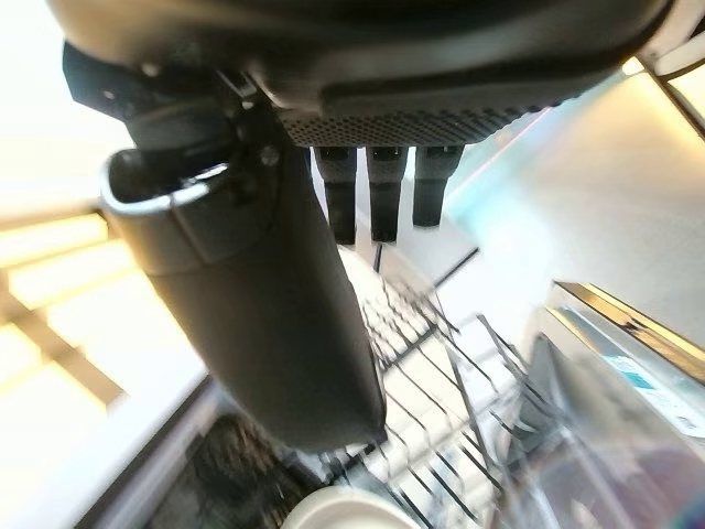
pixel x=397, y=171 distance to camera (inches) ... 5
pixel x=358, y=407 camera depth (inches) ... 3
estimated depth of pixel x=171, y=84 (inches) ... 2
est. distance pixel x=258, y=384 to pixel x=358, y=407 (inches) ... 1
